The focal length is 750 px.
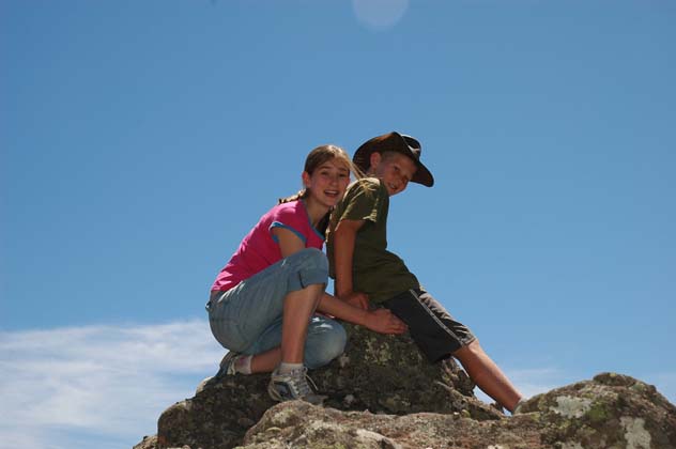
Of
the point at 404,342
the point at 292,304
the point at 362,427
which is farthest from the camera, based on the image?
the point at 404,342

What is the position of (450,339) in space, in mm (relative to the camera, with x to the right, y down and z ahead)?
(1156, 1178, 7676)

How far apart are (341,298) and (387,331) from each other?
57cm

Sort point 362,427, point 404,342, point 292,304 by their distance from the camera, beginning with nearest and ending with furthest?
point 362,427
point 292,304
point 404,342

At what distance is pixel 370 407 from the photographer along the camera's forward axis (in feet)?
23.4

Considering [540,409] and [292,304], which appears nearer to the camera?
[540,409]

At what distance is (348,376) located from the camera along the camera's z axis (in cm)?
737

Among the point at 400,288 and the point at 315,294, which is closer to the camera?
the point at 315,294

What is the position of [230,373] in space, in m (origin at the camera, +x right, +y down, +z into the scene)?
(-1.04, 1.44, 7.23)

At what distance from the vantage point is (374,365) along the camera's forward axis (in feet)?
24.4

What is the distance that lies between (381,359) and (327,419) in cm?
283

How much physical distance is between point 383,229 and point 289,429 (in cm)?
370

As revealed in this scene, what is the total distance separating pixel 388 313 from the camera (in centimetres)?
769

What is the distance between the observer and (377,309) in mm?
7801

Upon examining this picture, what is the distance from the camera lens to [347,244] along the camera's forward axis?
24.8 ft

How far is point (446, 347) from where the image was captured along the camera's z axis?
25.1 feet

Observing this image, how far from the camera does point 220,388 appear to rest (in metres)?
7.04

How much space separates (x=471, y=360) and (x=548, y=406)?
9.77ft

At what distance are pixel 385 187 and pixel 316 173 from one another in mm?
1028

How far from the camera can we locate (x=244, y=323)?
267 inches

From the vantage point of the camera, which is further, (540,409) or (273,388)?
(273,388)

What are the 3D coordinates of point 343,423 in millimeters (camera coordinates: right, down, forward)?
(37, 1240, 4656)

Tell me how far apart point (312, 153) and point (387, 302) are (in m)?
1.77
